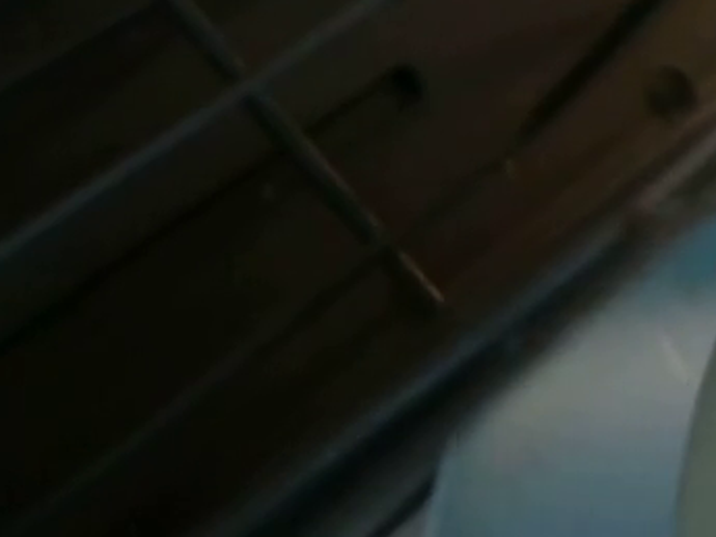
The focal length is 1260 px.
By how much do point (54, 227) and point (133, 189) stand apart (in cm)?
1.6

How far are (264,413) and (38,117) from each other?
6.6cm

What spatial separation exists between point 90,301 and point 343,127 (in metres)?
0.062

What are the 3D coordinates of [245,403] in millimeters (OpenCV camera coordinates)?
(-19, 23, 214)

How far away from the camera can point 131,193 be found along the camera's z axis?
223 millimetres

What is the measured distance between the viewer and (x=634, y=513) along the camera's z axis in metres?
0.230

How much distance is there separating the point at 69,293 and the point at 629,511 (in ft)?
0.352

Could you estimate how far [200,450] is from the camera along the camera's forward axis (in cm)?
20.7

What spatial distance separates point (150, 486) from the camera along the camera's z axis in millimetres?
201

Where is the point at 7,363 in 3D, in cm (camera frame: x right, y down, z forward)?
(-5.7, 1.5, 20.2)

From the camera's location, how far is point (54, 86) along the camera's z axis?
0.226 m

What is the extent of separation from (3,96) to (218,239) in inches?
1.78

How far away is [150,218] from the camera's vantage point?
22.2cm

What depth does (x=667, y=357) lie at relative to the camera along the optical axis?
0.248 meters

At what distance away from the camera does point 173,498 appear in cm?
20.2

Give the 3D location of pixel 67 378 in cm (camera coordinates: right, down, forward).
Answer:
(-4.8, 1.8, 20.5)

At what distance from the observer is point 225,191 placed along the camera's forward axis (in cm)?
23.1
